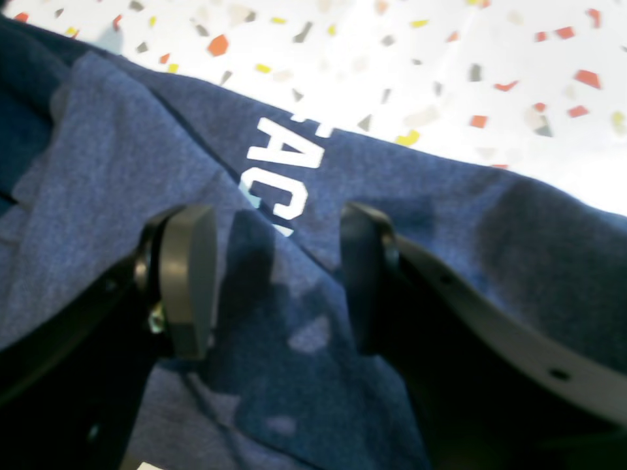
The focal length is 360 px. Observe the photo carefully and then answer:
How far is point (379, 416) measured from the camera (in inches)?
6.11

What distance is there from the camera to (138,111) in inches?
6.22

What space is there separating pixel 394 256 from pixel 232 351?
0.100m

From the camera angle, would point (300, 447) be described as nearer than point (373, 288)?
No

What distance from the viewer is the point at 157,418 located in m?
0.155

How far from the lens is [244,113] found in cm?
17.9

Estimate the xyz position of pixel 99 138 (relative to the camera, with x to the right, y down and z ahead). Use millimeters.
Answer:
(-101, -46, 159)

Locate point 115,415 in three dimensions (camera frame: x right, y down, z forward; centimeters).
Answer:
(-4.1, 3.7, 6.9)

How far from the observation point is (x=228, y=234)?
0.521ft

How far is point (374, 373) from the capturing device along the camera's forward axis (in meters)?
0.158

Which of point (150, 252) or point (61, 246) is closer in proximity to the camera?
point (150, 252)

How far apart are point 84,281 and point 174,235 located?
105 mm

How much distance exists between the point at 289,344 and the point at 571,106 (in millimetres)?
191

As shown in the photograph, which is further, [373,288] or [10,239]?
[10,239]

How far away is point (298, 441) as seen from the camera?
15.1cm

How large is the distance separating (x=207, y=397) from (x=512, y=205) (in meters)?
0.160

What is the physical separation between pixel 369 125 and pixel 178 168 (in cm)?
10.5

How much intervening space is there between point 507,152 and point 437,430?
166mm

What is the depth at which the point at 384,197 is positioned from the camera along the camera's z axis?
18.1 centimetres

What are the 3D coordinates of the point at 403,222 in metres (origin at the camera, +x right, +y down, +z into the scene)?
(0.043, -0.006, 0.181)

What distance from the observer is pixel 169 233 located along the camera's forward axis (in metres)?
0.083
